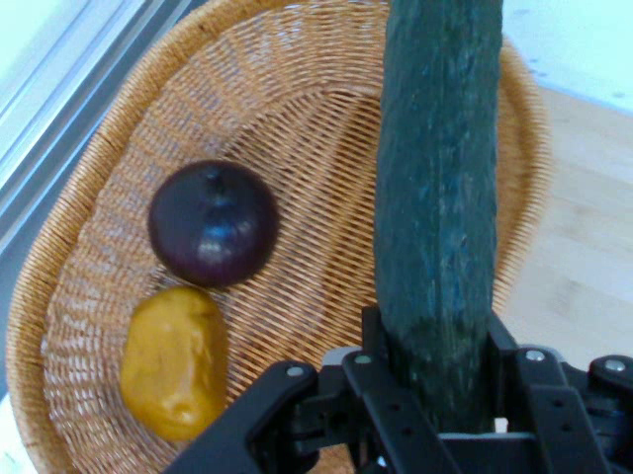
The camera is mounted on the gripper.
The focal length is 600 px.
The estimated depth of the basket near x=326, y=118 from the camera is 426 millimeters.
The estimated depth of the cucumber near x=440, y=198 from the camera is 147 millimeters.
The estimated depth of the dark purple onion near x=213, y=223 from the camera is 346 millimeters.
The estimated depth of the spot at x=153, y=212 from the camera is 358 millimeters.
